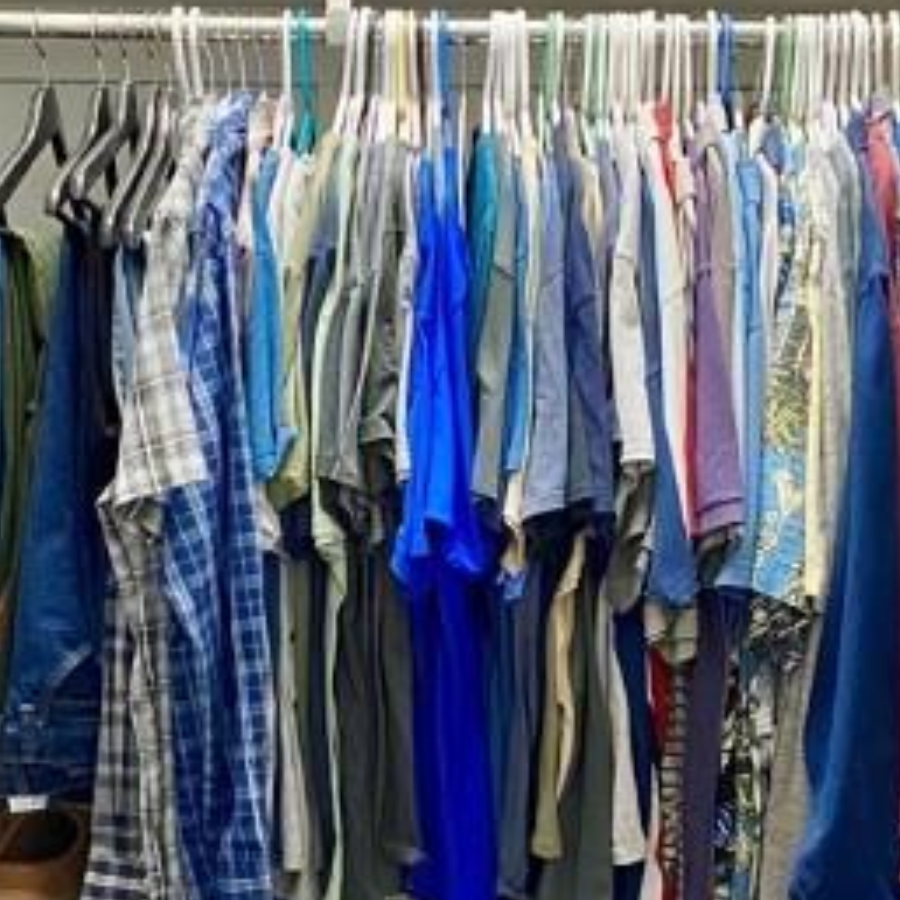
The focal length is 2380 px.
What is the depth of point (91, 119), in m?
2.275
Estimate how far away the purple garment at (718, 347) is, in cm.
217.2
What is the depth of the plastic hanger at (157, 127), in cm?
223.3
